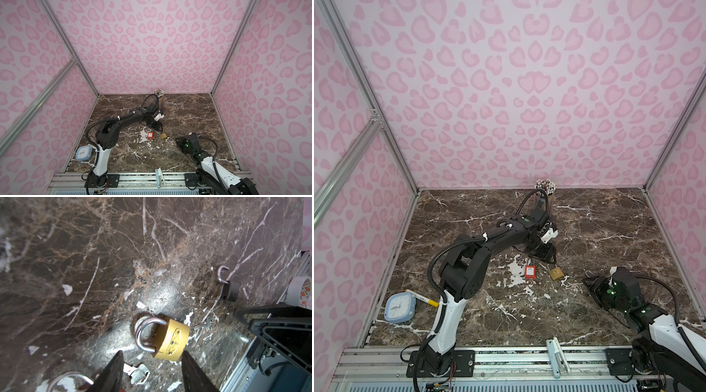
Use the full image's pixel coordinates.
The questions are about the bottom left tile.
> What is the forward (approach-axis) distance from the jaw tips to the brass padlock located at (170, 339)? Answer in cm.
roughly 3.2 cm
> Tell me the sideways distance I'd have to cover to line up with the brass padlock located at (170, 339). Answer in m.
0.023 m right
